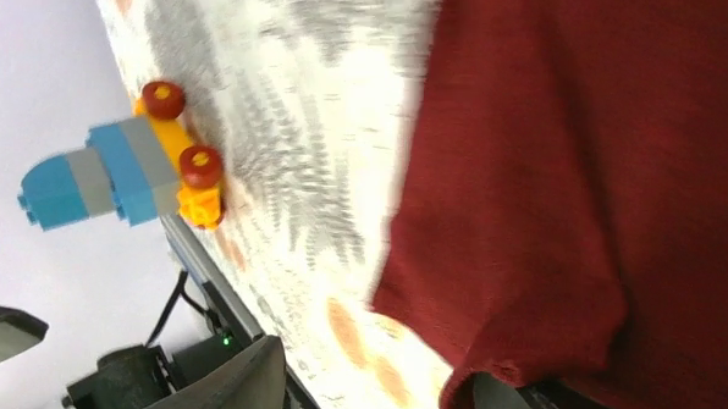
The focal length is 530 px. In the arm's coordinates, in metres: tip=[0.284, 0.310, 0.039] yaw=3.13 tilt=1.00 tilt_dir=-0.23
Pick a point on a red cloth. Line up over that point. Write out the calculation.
Red cloth: pixel (643, 225)
Where the gripper would land: (445, 311)
Error right in the picture ≈ 0.047 m
Error up in the picture ≈ 0.057 m
Picture right, in the arm's axes = (cos(yaw), sin(yaw)) = (cos(3.13), sin(3.13)) = (-1.000, 0.012)
Picture up, in the arm's axes = (-sin(yaw), cos(yaw)) = (-0.012, -1.000)
Move = error right × picture right + error up × picture up = 0.047 × (-1.000, 0.012) + 0.057 × (-0.012, -1.000) = (-0.048, -0.056) m
Target = tip + move = (0.284, 0.310) + (-0.048, -0.056) = (0.236, 0.254) m
Distance to move = √((-0.048)² + (-0.056)²) = 0.074 m
Lined up before moving (within 0.02 m)? 0.074 ≥ 0.02, so no
